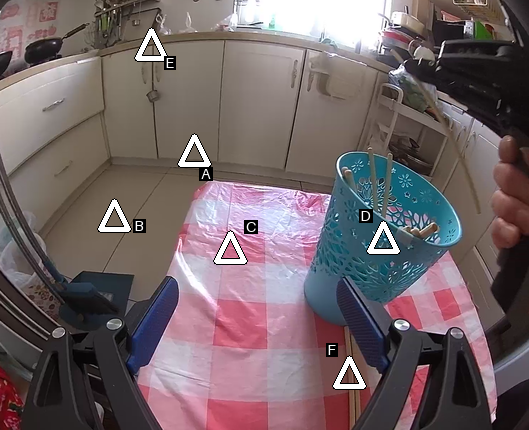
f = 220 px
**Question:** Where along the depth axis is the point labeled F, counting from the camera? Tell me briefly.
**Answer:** The depth of the point labeled F is 173 mm.

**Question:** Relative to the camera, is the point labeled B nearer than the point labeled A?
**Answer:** Yes

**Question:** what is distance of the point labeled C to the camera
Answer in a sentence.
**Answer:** The point labeled C has a depth from the camera of 286 mm.

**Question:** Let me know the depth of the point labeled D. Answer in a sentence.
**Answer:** Along the camera's viewing axis, the point labeled D is 127 mm out.

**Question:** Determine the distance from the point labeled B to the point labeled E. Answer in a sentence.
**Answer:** The distance of the point labeled B from the point labeled E is about 859 mm.

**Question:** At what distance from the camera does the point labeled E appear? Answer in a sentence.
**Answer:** The range from the camera to the point labeled E is 724 mm.

